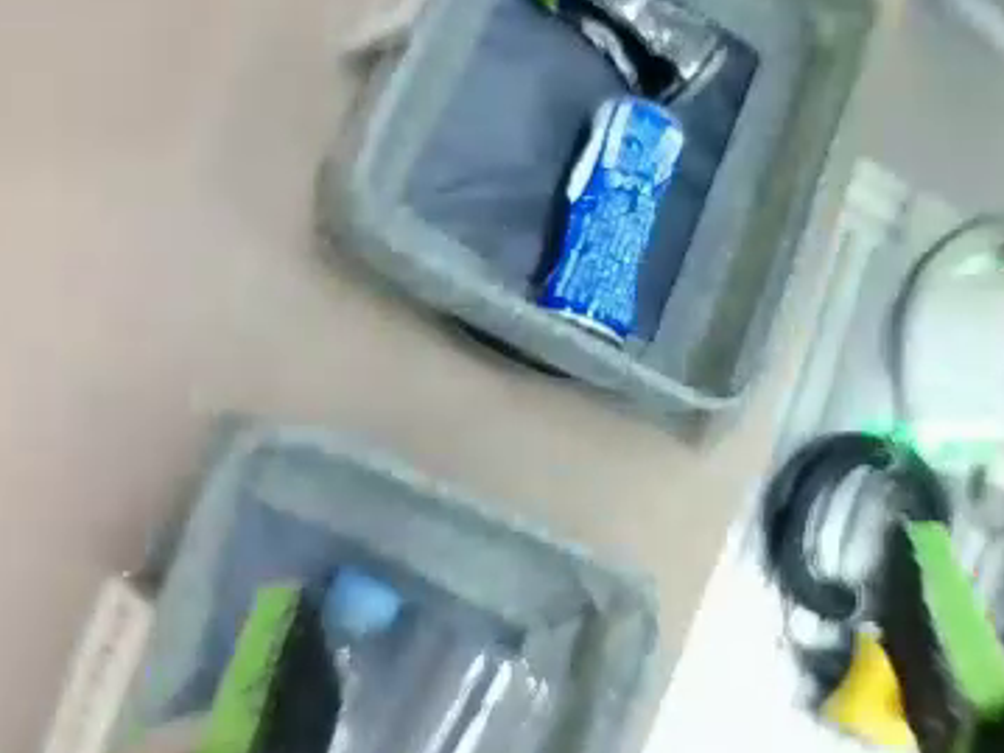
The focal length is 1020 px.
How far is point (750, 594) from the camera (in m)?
0.717
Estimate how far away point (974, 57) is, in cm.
186.2
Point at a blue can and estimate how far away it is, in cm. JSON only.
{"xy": [625, 163], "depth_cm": 51.2}
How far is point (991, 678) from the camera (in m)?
0.101
